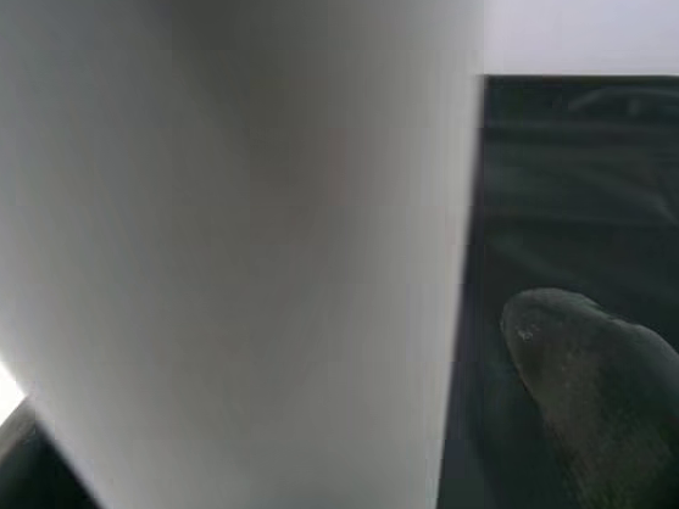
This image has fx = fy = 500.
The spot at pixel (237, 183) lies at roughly 9.3 cm from the camera.
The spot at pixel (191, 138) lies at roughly 9.4 cm from the camera.
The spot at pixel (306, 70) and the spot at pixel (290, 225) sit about 2.9 cm from each other.
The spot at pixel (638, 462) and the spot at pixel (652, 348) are 2.2 cm apart.
